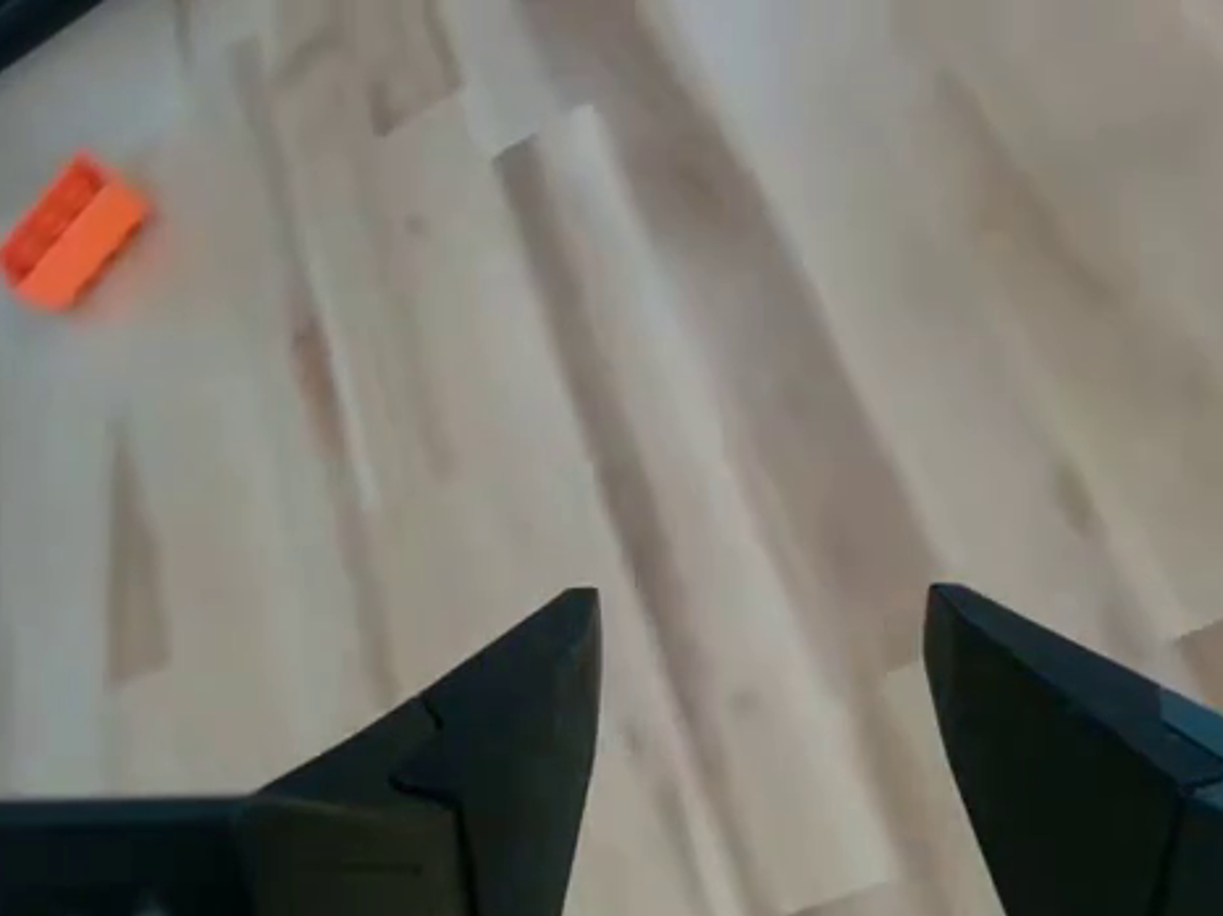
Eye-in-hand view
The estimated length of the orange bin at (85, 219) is 0.07 meters.
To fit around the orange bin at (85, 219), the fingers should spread 0.04 meters.
